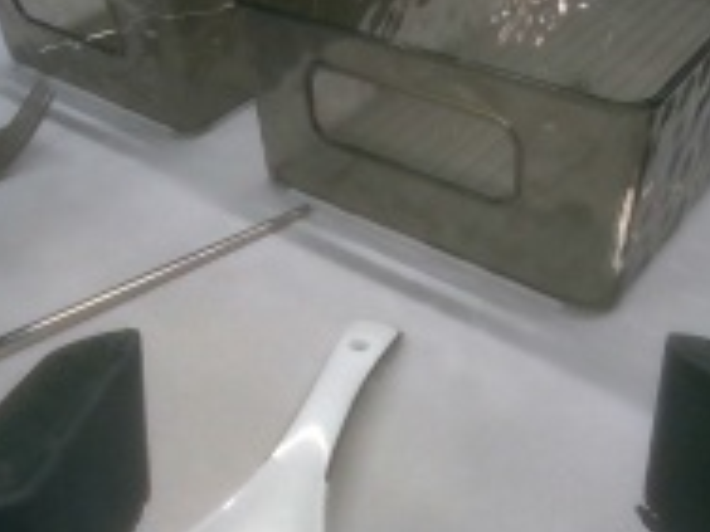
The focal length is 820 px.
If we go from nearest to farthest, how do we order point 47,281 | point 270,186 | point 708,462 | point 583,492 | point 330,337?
point 708,462
point 583,492
point 330,337
point 47,281
point 270,186

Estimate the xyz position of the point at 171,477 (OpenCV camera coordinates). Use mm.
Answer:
(-53, 61, 231)

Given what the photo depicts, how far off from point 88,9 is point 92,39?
1.6cm

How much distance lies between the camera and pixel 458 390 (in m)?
0.250

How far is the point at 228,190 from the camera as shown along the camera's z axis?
0.338 meters

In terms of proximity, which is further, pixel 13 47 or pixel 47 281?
pixel 13 47

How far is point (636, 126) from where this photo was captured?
225 millimetres

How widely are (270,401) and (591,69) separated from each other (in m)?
0.235

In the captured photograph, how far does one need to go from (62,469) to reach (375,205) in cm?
24.2

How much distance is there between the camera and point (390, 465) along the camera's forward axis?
230 mm

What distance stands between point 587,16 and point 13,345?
1.049 ft

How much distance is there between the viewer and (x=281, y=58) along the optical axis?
29.3cm

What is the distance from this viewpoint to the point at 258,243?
1.020 ft

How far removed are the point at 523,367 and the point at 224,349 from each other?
96 millimetres

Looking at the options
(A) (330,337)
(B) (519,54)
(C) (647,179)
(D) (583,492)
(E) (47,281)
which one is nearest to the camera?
(D) (583,492)

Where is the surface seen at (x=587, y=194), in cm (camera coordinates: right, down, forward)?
(6.7, -2.0, 24.4)

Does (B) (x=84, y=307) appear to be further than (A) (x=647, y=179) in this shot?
Yes

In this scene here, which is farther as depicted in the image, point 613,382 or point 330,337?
point 330,337

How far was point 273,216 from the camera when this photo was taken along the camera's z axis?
12.70 inches

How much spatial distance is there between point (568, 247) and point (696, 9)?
237 mm

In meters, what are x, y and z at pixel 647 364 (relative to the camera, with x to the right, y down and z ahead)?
(0.089, 0.030, 0.253)

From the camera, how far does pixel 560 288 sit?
0.270 metres

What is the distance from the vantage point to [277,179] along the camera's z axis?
33.6 centimetres
